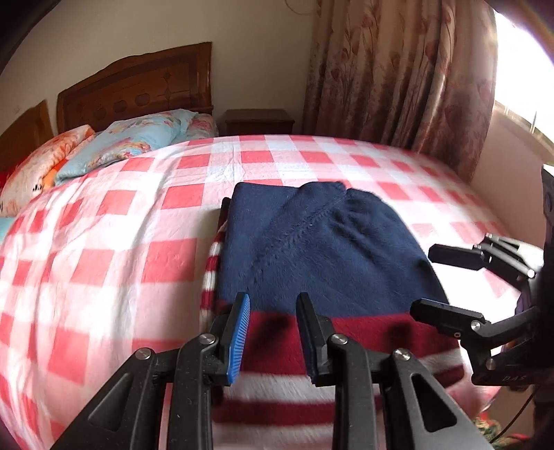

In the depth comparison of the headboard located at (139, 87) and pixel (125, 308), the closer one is pixel (125, 308).
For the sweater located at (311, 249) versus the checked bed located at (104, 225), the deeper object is the checked bed.
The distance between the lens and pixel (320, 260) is 16.0 centimeters.
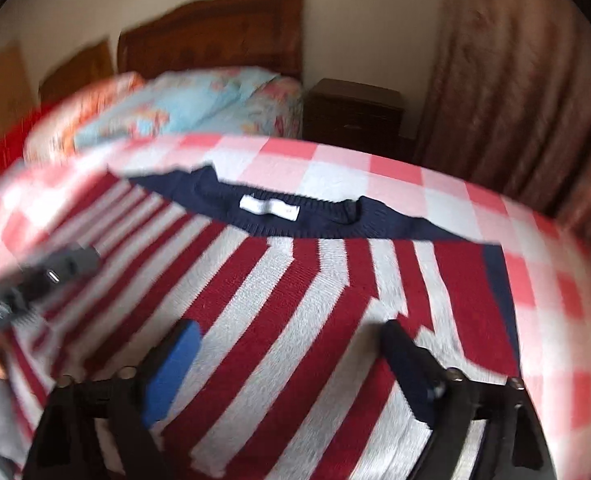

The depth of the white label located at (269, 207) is 18.1 centimeters.
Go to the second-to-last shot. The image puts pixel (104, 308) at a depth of 15.2 centimeters.
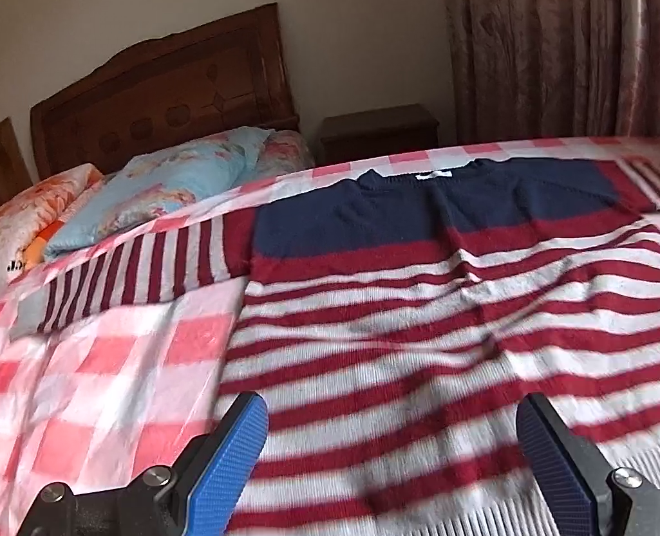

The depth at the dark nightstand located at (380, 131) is 149.8 centimeters.
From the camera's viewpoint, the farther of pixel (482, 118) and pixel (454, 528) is pixel (482, 118).
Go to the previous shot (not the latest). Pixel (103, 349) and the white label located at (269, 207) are 14.6 centimeters apart.
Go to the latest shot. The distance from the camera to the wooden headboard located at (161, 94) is 162.0 centimeters.
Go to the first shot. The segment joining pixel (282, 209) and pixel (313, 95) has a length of 148.4 centimeters.
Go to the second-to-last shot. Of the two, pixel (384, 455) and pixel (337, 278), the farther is pixel (337, 278).
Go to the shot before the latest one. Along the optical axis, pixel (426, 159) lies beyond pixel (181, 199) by 86.4 centimeters.
